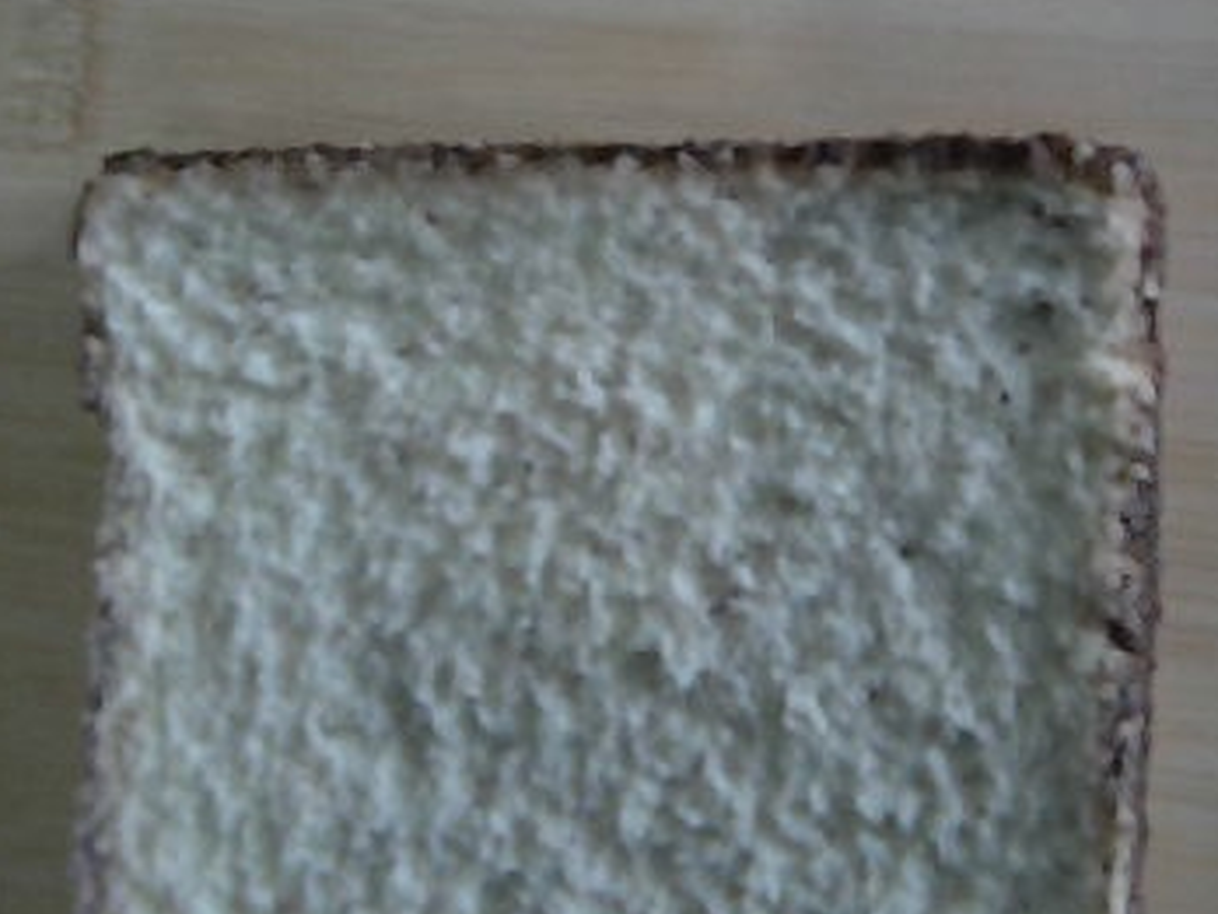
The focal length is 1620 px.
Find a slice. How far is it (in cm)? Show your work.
Pixel: (628, 565)
Opposite edges: (99, 618), (1153, 618)
Apparent span = 1153 - 99 = 1054 px
Actual span ~ 10.5 cm
Depth = focal length * actual span / apparent span = 1620 * 10.5 / 1054 = 16.1 cm
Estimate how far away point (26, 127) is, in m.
0.188
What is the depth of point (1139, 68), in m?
0.167
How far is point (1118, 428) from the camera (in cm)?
15.0
